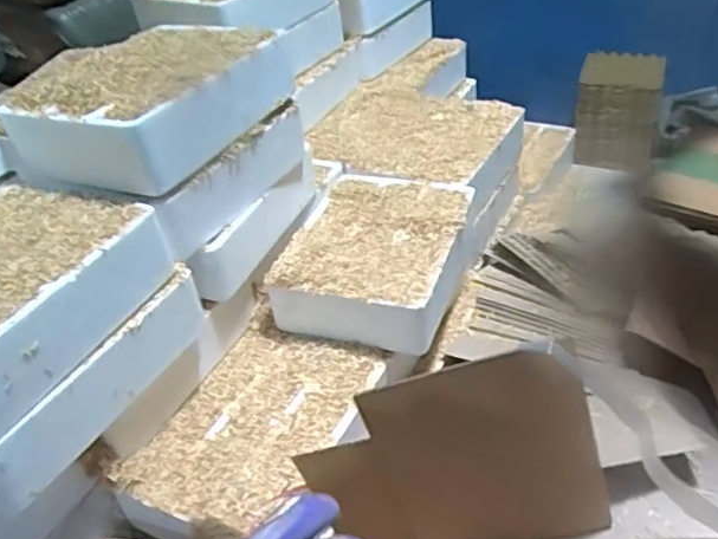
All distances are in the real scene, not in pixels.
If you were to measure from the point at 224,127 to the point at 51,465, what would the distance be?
33.4cm

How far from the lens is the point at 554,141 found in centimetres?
121.9

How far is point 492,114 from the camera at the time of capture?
0.993 meters

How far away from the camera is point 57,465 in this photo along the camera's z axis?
0.548 metres

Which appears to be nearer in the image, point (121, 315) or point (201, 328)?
point (121, 315)

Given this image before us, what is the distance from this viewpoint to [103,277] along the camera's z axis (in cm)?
55.3

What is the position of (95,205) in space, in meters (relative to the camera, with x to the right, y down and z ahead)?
(-0.238, -0.058, 0.609)

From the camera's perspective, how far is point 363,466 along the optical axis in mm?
582

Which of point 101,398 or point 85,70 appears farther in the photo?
point 85,70

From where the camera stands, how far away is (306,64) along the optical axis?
3.220ft

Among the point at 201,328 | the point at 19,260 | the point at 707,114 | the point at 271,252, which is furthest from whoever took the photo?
the point at 707,114

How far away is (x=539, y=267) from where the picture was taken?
2.975 ft

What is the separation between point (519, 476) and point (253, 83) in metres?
0.461

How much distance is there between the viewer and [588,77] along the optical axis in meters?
2.572

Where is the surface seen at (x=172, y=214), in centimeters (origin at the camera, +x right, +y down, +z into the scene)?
(-17.1, -5.0, 61.6)

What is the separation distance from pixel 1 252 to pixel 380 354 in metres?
0.377

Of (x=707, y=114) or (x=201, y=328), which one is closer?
(x=201, y=328)

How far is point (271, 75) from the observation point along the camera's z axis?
2.319 ft

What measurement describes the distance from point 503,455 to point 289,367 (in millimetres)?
255

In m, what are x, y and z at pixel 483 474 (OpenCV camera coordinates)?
(0.113, 0.186, 0.607)

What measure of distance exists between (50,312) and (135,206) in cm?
12.5

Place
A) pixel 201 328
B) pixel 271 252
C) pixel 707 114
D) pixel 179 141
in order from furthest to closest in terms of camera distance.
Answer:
pixel 707 114
pixel 271 252
pixel 201 328
pixel 179 141

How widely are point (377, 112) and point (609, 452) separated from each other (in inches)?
23.92
